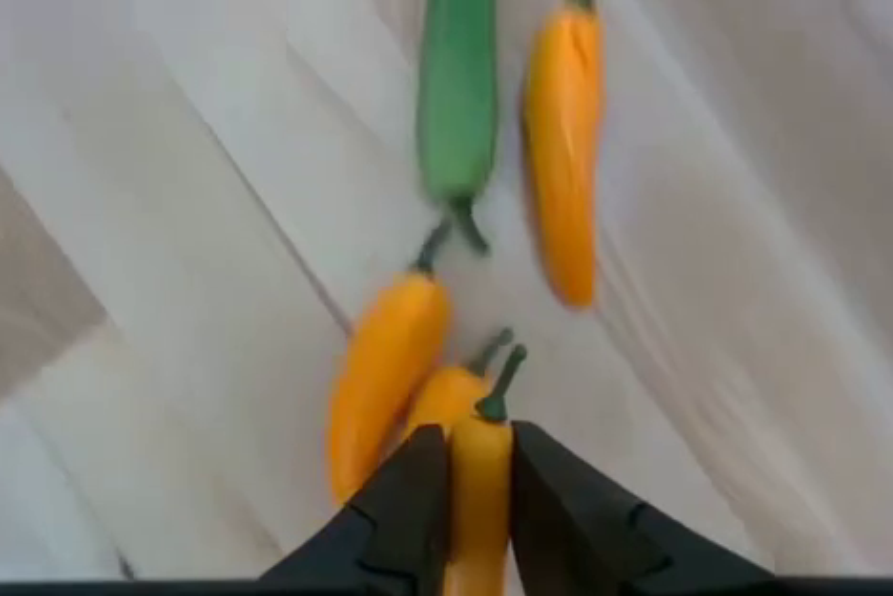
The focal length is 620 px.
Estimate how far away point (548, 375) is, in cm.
13.3
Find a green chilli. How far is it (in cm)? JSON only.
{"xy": [456, 86], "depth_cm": 12.0}
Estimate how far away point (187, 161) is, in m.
0.14
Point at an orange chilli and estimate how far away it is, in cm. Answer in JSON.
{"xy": [470, 556], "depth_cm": 9.6}
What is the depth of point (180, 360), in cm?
13.9
